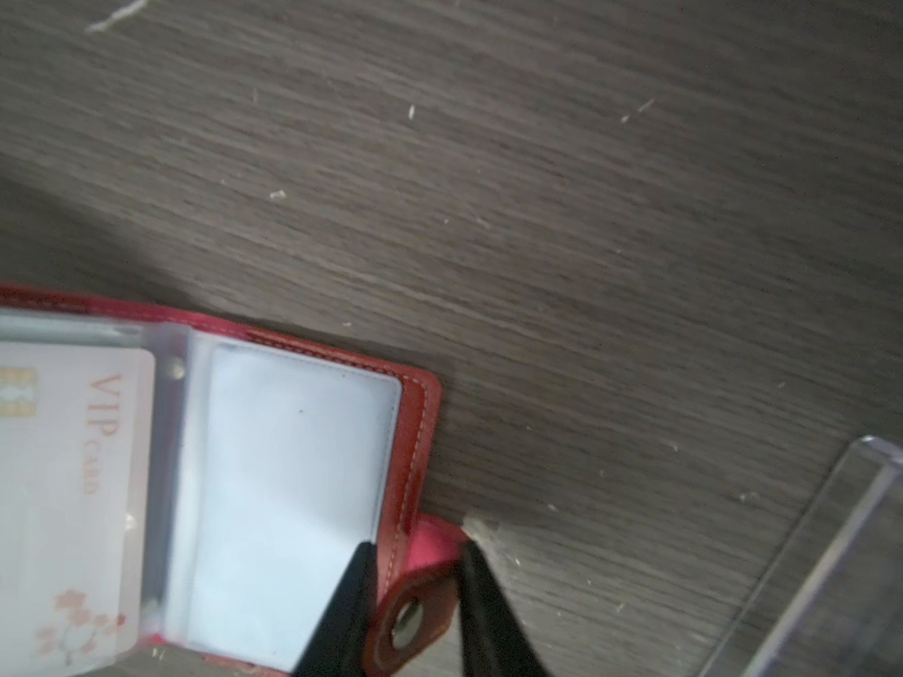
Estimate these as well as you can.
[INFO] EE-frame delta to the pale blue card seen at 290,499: 4.1 cm left, then 0.0 cm up, then 1.7 cm forward
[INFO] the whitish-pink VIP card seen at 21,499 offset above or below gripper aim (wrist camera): 2.0 cm up
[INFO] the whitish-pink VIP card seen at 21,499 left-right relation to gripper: left
